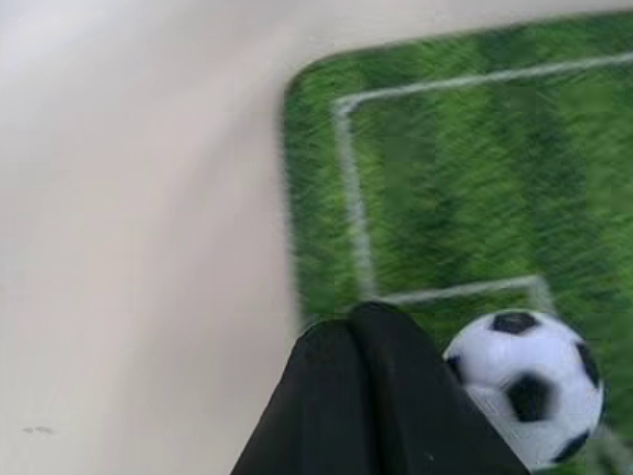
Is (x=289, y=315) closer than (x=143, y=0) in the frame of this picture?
Yes

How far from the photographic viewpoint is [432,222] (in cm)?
10.9

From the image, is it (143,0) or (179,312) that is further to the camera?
(143,0)

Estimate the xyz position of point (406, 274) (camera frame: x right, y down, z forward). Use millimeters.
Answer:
(15, 6, 105)

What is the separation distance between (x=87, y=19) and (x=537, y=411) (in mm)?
131

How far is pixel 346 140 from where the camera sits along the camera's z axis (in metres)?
0.119

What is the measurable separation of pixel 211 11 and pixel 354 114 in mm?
46

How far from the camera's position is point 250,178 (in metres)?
0.118

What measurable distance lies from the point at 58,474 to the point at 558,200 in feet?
0.316

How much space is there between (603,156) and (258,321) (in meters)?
0.069

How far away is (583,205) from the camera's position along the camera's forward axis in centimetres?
10.8

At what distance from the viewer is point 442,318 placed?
101 mm

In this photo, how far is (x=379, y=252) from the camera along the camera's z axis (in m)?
0.108

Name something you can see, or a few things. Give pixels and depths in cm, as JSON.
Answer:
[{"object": "ball", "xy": [523, 387], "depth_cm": 7.8}]

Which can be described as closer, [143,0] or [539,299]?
[539,299]

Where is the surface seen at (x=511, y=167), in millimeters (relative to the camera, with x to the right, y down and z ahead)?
(35, -13, 113)

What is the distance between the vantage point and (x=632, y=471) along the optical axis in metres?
0.088

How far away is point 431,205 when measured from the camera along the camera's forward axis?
0.363 feet
